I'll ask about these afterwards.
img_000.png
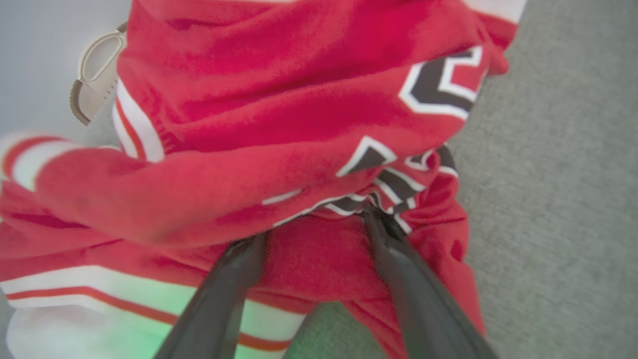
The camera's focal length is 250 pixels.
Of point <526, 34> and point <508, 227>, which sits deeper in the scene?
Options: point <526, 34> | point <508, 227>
point <526, 34>
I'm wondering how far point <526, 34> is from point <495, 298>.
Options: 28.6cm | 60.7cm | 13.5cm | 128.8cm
13.5cm
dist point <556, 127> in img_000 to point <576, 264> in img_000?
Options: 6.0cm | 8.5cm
6.0cm
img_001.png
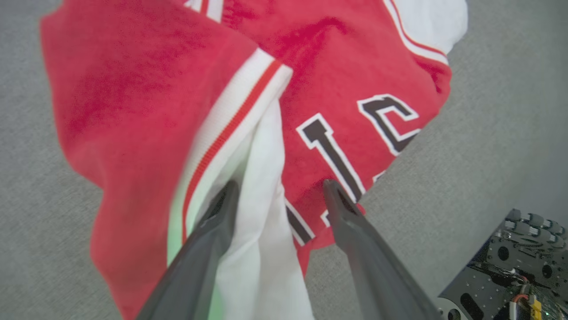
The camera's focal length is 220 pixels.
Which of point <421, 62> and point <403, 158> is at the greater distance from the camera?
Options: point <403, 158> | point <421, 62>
point <403, 158>
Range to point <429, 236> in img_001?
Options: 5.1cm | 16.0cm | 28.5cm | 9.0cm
16.0cm
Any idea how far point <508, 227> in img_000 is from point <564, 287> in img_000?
3.0cm.
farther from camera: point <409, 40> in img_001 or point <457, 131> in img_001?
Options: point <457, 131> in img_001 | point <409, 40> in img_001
point <457, 131> in img_001
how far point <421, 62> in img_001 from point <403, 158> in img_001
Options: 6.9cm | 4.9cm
6.9cm
